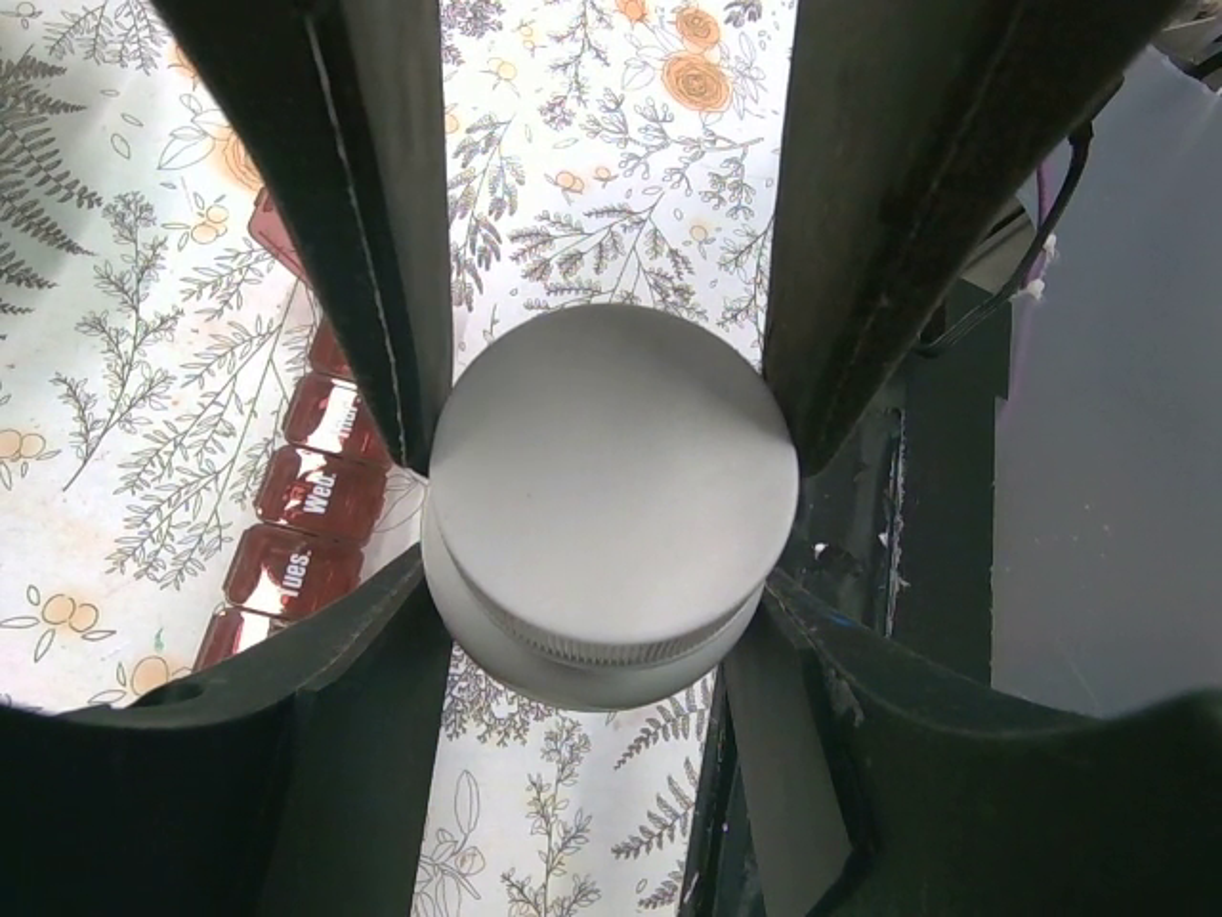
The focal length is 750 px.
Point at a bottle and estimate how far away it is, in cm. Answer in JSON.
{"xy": [611, 486], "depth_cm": 8.0}
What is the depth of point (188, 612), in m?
0.25
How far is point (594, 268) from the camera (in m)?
0.34
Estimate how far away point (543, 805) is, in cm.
26.5
